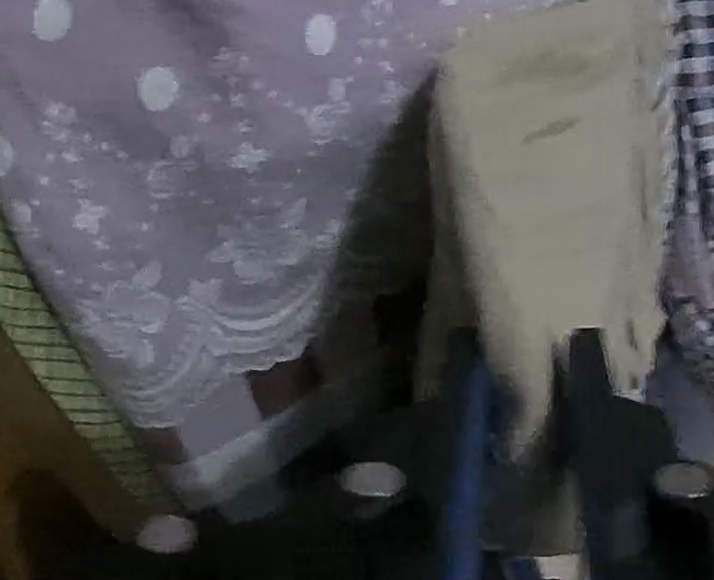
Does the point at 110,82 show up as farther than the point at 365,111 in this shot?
No

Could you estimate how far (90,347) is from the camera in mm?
151

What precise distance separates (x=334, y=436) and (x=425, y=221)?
0.234ft

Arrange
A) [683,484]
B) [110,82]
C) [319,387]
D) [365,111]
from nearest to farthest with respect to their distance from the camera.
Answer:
1. [683,484]
2. [110,82]
3. [365,111]
4. [319,387]

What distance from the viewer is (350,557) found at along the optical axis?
0.076 m

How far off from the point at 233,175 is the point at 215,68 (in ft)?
0.084

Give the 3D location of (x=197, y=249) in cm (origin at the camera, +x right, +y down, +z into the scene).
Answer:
(-3.8, -0.8, 15.5)

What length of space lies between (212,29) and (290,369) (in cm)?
9.6

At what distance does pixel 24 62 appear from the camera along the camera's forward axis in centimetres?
11.1

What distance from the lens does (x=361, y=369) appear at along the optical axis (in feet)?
0.660

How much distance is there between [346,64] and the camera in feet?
0.479

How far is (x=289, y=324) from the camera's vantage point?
181mm

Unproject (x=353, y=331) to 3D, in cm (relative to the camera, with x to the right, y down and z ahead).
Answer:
(-0.1, 1.2, 19.3)

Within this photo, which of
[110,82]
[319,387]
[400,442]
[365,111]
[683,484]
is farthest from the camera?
[319,387]

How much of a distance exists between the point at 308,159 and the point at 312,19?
0.033 meters

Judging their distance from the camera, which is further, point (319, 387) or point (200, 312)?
point (319, 387)

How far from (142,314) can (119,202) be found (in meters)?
0.029

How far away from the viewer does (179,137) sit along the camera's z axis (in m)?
0.137

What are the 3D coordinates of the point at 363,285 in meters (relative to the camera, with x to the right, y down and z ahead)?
(0.002, -0.001, 0.186)

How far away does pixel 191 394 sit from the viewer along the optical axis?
17.1cm

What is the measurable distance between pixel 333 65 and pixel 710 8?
93.4 cm

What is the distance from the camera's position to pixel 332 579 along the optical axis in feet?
0.238

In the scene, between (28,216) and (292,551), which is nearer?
(292,551)
